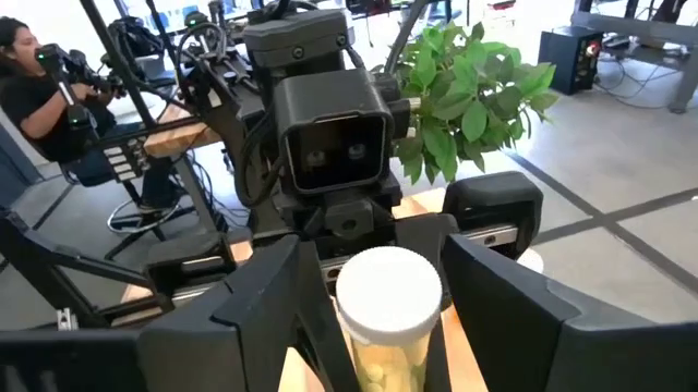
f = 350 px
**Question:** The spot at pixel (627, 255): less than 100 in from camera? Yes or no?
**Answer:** Yes

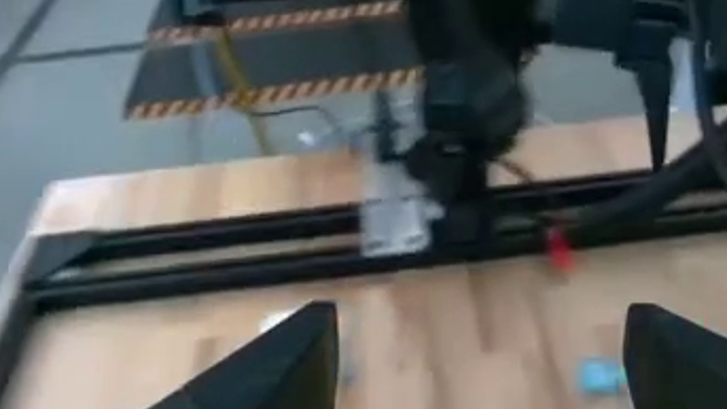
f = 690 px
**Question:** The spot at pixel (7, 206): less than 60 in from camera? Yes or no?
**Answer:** No

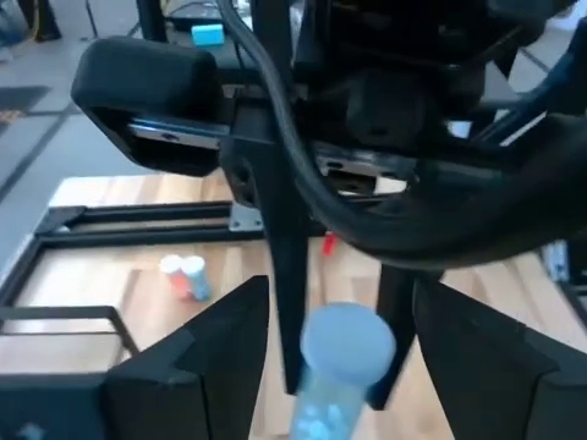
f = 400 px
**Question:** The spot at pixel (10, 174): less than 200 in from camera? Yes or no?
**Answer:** Yes

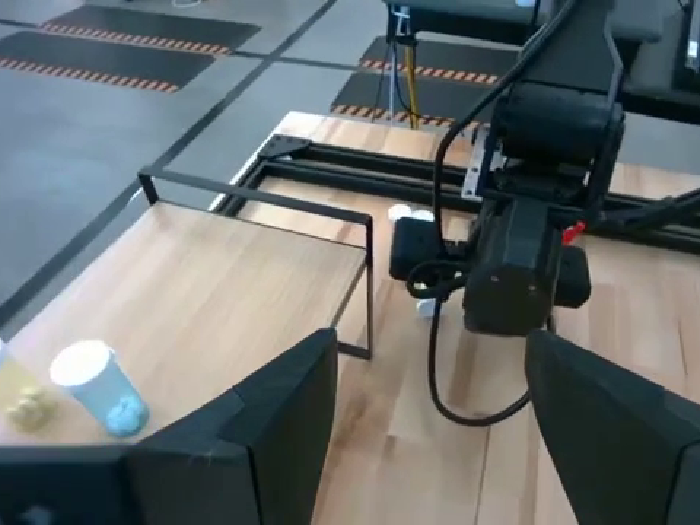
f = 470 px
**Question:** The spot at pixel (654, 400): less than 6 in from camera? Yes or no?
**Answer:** Yes

